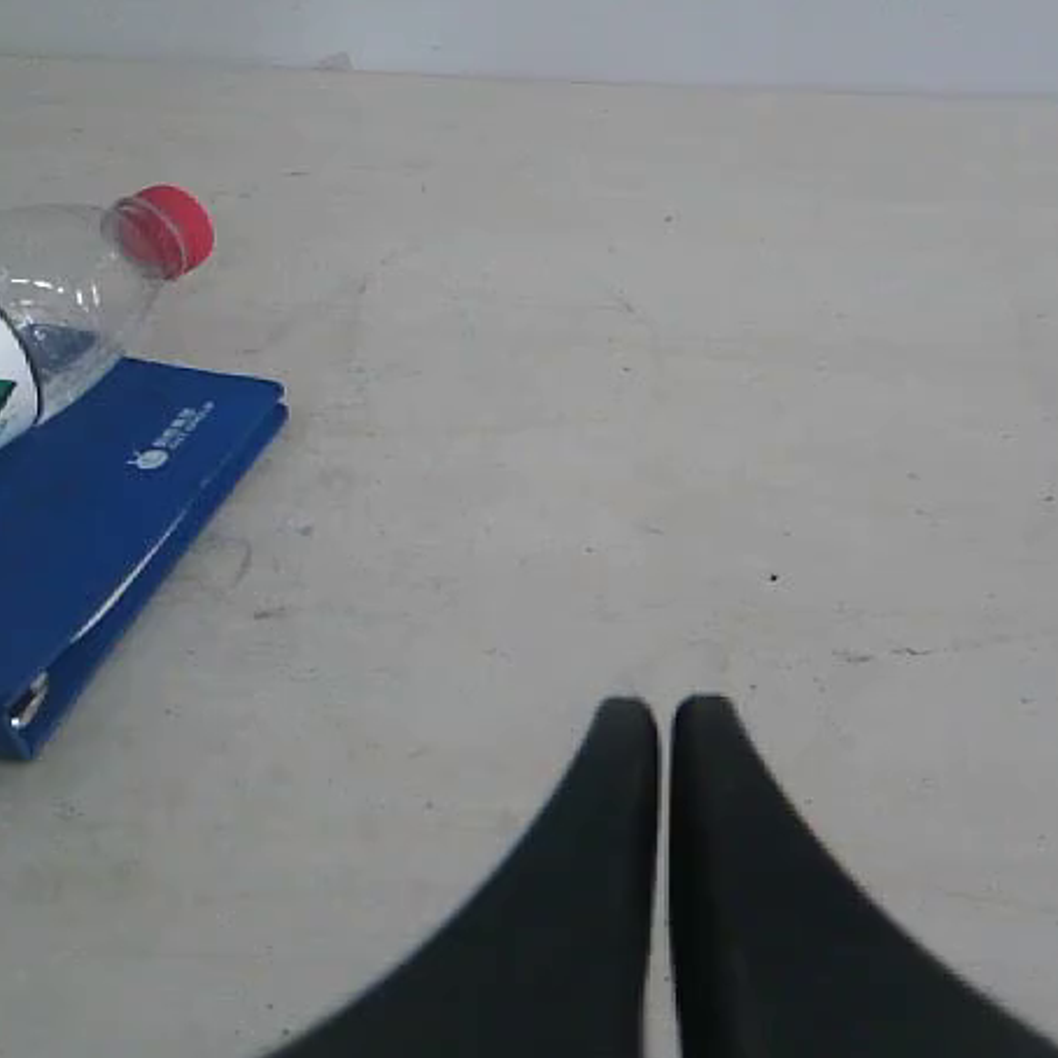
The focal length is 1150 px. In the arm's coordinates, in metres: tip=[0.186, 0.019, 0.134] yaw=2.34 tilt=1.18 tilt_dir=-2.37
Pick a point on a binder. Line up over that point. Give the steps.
Binder: pixel (78, 520)
Spot straight below the gripper: below the picture
Offset right in the picture ≈ -0.176 m
Offset up in the picture ≈ 0.176 m
Picture right, in the arm's axes = (cos(yaw), sin(yaw)) = (cos(2.34), sin(2.34)) = (-0.696, 0.718)
Picture up, in the arm's axes = (-sin(yaw), cos(yaw)) = (-0.718, -0.696)
Move = offset right × picture right + offset up × picture up = -0.176 × (-0.696, 0.718) + 0.176 × (-0.718, -0.696) = (-0.004, -0.249) m
Goal = tip + move = (0.186, 0.019) + (-0.004, -0.249) = (0.182, -0.230) m
Length of the move = √((-0.004)² + (-0.249)²) = 0.249 m
Lined up before the move (within 0.02 m)? 0.249 ≥ 0.02, so no
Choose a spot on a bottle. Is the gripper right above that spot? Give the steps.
Bottle: pixel (47, 306)
Spot straight below the gripper: below the picture
Offset right in the picture ≈ -0.193 m
Offset up in the picture ≈ 0.232 m
Picture right, in the arm's axes = (cos(yaw), sin(yaw)) = (cos(2.34), sin(2.34)) = (-0.696, 0.718)
Picture up, in the arm's axes = (-sin(yaw), cos(yaw)) = (-0.718, -0.696)
Move = offset right × picture right + offset up × picture up = -0.193 × (-0.696, 0.718) + 0.232 × (-0.718, -0.696) = (-0.032, -0.300) m
Goal = tip + move = (0.186, 0.019) + (-0.032, -0.300) = (0.154, -0.281) m
Length of the move = √((-0.032)² + (-0.300)²) = 0.302 m
Lined up (within 0.02 m)? 0.302 ≥ 0.02, so no
